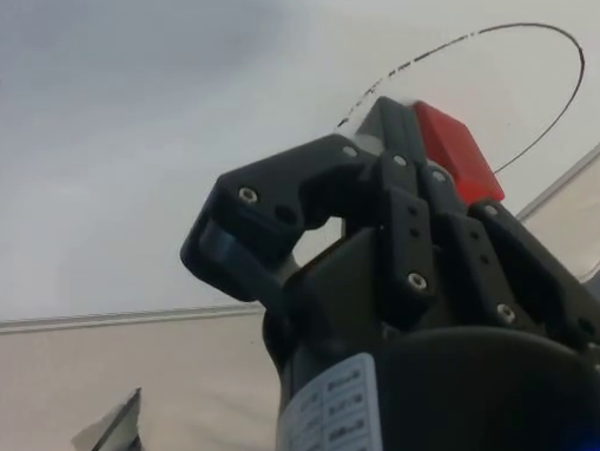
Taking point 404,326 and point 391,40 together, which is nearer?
point 404,326

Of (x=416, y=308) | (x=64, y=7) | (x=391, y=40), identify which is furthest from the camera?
(x=391, y=40)

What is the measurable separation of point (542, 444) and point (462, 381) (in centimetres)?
1.4

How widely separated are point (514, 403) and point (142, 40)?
8.43 inches

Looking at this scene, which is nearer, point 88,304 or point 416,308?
point 416,308

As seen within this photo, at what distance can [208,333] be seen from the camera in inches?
21.64

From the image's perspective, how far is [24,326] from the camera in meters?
0.441

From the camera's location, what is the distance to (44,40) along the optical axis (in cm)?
26.0

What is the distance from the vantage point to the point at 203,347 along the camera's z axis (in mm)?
574

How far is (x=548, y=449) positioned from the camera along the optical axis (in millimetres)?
102

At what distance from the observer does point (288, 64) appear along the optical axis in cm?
31.1

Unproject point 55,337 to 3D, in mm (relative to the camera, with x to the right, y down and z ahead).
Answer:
(-160, 73, 471)

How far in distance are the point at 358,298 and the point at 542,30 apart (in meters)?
0.261

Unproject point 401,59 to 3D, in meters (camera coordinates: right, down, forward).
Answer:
(0.047, -0.076, 0.332)

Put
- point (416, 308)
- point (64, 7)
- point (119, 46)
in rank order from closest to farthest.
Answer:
point (416, 308) < point (64, 7) < point (119, 46)

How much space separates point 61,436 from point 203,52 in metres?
0.468

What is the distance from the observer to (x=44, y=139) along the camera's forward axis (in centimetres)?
30.4

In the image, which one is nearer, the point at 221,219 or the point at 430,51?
the point at 221,219

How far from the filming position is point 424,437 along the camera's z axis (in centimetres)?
10.1

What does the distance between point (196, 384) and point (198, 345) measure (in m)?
0.092

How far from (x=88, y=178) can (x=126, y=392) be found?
318mm

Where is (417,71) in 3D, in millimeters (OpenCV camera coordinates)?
(56, -73, 344)

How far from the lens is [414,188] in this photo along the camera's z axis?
18.0 centimetres
